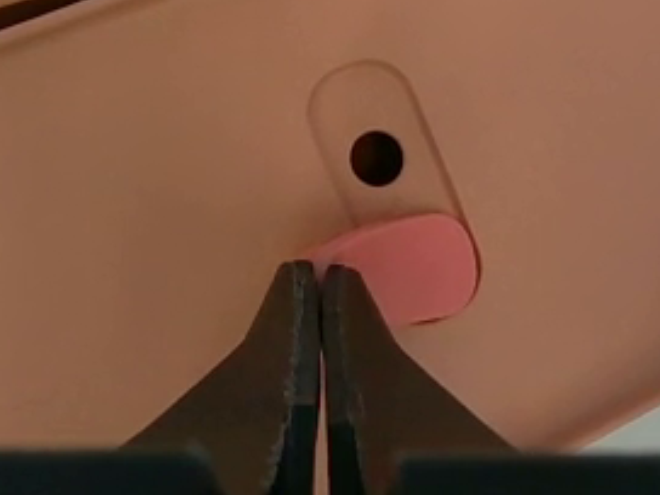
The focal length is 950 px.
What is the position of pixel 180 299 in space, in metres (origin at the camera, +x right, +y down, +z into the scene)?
(-0.025, 0.008, 0.158)

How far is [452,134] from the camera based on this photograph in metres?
0.166

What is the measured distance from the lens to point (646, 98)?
0.564ft

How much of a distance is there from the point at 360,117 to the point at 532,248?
0.039 meters

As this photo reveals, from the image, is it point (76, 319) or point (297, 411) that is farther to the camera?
point (76, 319)

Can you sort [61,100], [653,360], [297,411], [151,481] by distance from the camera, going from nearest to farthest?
[151,481] → [297,411] → [61,100] → [653,360]

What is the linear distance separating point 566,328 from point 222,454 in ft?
0.344

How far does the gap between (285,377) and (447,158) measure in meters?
0.076

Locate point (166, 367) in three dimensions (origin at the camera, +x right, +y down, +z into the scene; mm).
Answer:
(-27, 20, 159)

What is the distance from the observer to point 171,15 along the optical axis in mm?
155

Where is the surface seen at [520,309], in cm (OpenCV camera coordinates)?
(3.4, 1.1, 17.0)

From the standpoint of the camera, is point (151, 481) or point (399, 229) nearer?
point (151, 481)

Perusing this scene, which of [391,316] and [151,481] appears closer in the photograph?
[151,481]

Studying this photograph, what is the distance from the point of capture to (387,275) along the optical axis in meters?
0.161

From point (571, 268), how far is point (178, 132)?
0.073 metres

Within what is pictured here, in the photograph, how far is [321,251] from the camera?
0.520 ft

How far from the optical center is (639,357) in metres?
0.175

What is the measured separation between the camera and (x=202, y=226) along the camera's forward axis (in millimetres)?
158

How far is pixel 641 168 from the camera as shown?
0.173 metres

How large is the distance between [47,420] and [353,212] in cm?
6.1

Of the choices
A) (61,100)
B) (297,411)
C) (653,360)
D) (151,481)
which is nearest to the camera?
(151,481)

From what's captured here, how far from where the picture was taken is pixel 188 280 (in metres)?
0.158

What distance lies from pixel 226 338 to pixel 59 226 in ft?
0.108
